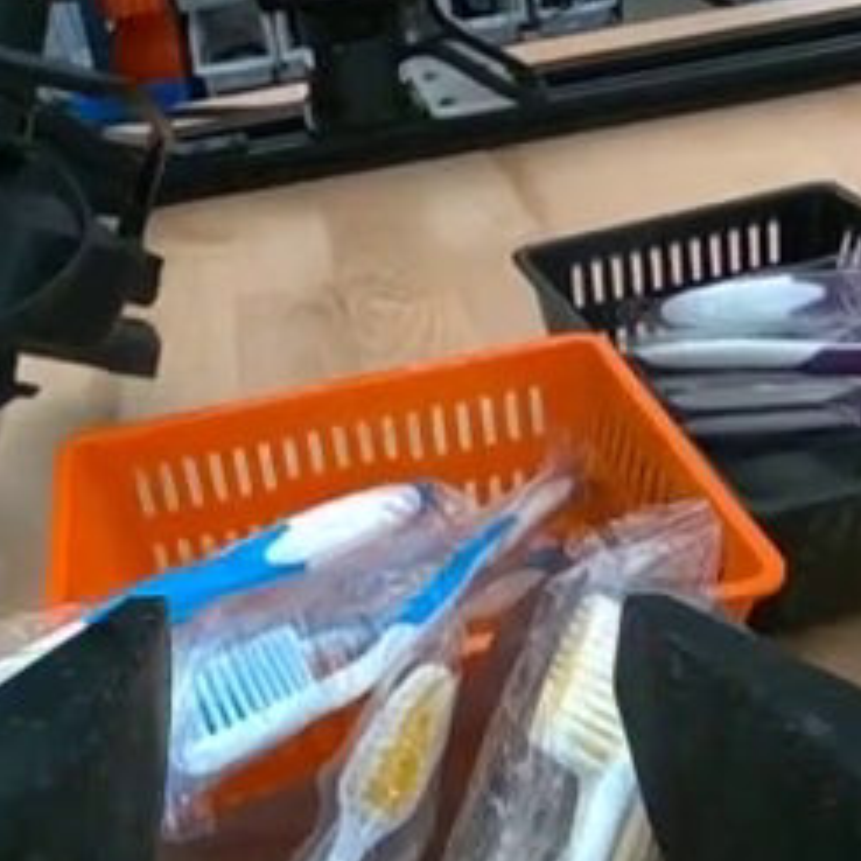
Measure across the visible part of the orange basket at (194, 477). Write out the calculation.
Real size ≈ 16.2 cm
Edge pixels: (56, 465), (717, 478)
Size in pixels = sqrt((717 - 56)^2 + (478 - 465)^2) = 661 px
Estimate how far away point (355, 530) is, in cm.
27.9
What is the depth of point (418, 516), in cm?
29.8
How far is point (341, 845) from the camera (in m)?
0.184
